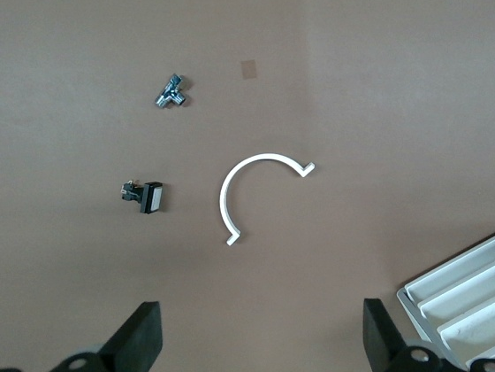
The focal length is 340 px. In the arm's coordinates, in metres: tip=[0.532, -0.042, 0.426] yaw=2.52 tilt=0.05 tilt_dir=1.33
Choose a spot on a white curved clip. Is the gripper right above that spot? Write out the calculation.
White curved clip: at (268, 156)
Where the gripper would land: (274, 179)
Gap right in the image ≈ -0.010 m
Gap up in the image ≈ 0.041 m
Image right, in the arm's axes = (cos(yaw), sin(yaw)) = (cos(2.52), sin(2.52)) = (-0.813, 0.582)
Image up, in the arm's axes = (-sin(yaw), cos(yaw)) = (-0.582, -0.813)
Move = gap right × image right + gap up × image up = -0.010 × (-0.813, 0.582) + 0.041 × (-0.582, -0.813) = (-0.016, -0.039) m
New position = tip + move = (0.532, -0.042) + (-0.016, -0.039) = (0.516, -0.081) m
Length of the move = √((-0.016)² + (-0.039)²) = 0.042 m
Lined up (within 0.02 m)? 0.042 ≥ 0.02, so no
